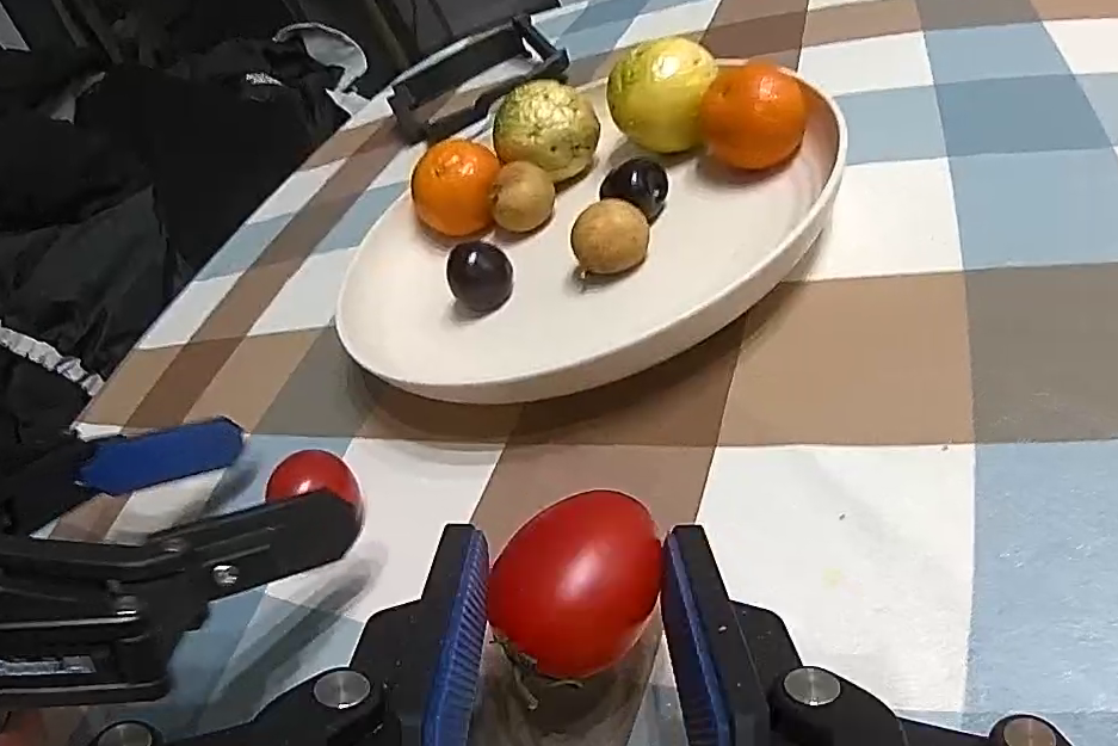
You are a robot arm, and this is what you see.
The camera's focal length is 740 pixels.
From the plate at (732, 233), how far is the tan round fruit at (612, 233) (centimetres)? 4.2 cm.
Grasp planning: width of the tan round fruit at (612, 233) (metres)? 0.026 m.
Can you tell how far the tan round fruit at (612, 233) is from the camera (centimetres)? 23.6 cm.
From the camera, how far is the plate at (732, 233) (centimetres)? 24.3 cm.
